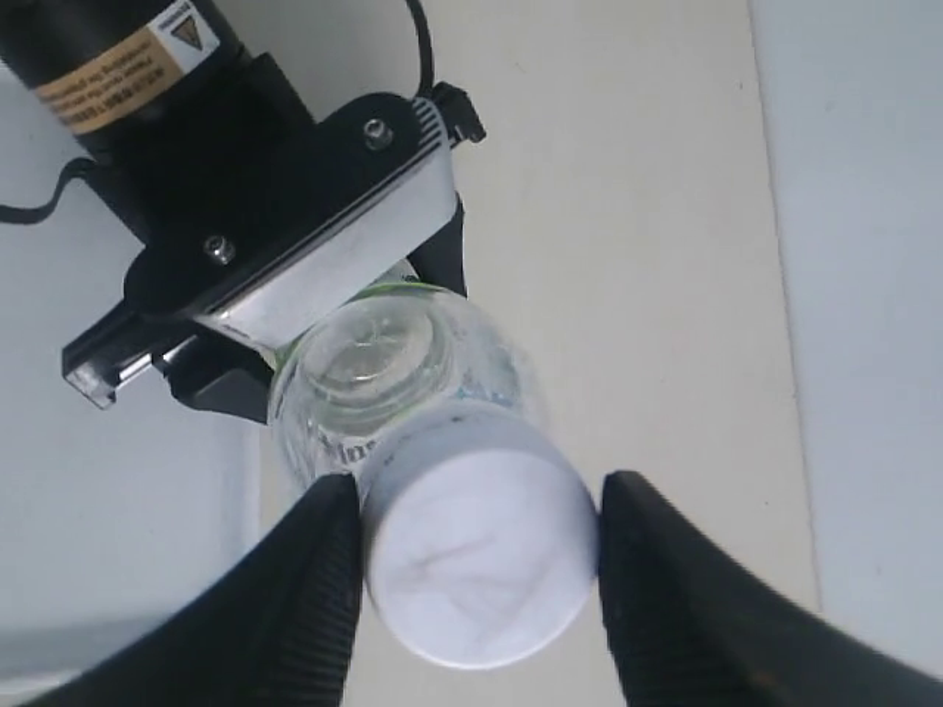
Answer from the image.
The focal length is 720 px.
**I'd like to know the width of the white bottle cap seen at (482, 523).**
1.4 inches.

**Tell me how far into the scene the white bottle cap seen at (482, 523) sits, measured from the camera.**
4.0 inches.

